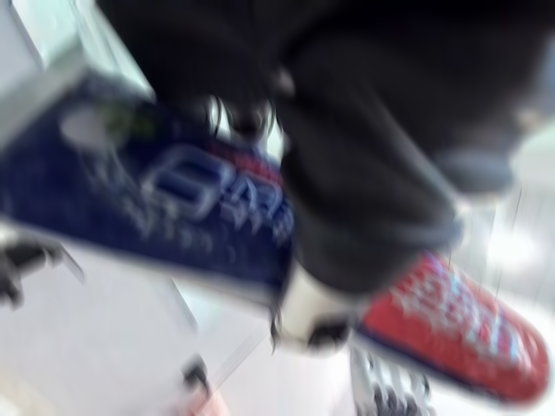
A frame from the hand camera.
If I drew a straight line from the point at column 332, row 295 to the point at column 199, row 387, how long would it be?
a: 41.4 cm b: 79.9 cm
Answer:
b
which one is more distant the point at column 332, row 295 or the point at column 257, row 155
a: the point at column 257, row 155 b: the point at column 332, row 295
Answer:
a
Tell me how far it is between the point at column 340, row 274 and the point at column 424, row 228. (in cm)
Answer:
2.5 cm
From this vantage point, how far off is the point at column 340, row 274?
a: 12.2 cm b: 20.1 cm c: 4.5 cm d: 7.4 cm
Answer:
d
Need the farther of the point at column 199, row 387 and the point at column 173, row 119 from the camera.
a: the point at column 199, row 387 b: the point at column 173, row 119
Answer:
a
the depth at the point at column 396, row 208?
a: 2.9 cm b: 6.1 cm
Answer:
b
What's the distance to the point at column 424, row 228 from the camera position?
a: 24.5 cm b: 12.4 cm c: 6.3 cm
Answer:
c
